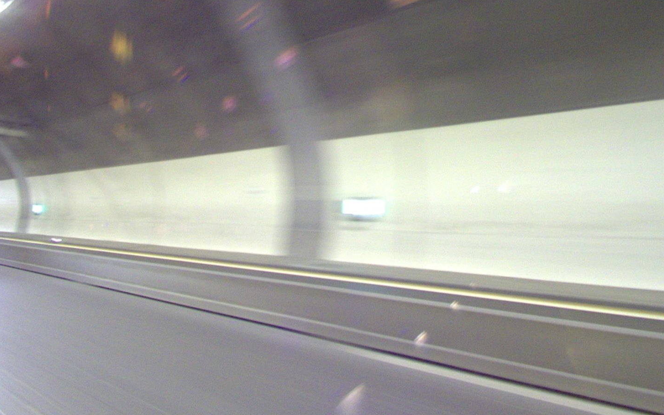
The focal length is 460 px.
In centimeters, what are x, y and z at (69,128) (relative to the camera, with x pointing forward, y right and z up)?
(1804, -1079, 314)

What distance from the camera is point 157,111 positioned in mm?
14468

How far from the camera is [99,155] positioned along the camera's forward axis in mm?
18109

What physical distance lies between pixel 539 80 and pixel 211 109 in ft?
28.1

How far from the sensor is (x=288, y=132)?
1213 centimetres

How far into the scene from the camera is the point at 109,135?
666 inches

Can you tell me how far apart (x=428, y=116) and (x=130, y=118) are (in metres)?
10.6

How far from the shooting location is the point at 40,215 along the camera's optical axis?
2262cm

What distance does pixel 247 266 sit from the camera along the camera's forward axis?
10.8 metres

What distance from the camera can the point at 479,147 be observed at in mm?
9515

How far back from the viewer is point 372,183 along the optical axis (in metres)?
11.0

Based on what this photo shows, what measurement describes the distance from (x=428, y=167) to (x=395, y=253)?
1975 mm

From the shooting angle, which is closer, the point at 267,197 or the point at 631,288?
the point at 631,288

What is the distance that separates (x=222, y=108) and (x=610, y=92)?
9127mm

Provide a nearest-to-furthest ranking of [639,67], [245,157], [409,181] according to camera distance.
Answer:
[639,67] < [409,181] < [245,157]

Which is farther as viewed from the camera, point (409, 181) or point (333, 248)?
point (333, 248)

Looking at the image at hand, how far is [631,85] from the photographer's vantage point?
7870 millimetres

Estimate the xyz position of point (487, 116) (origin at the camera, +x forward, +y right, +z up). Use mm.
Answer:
(9259, 2982, 1730)

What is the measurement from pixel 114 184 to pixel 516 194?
15229 mm

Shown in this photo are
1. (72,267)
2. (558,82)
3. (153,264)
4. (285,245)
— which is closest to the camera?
(558,82)

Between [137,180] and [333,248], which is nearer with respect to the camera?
[333,248]

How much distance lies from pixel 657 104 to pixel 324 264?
6642mm

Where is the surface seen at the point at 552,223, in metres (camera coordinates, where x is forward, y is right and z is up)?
(8.83, 3.97, -0.29)
